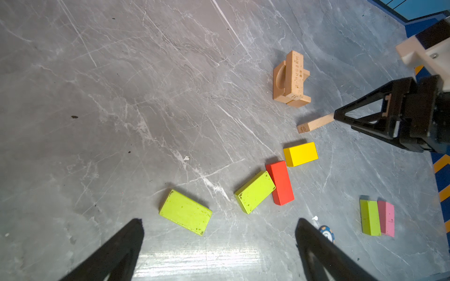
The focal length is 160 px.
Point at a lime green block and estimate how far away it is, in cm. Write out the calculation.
Pixel: (180, 210)
Edge pixels: (165, 201), (207, 223)
Apparent size = √((207 - 165)² + (223 - 201)²) = 47 px
True size ≈ 6.0 cm
Distance = focal length × true size / apparent size = 160 × 6.0 / 47 = 20.4 cm
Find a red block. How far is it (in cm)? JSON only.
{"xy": [277, 169], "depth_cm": 25.0}
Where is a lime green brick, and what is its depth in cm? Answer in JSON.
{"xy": [369, 206], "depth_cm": 31.1}
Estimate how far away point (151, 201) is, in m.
0.197
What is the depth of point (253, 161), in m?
0.255
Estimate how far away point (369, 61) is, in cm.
43.0
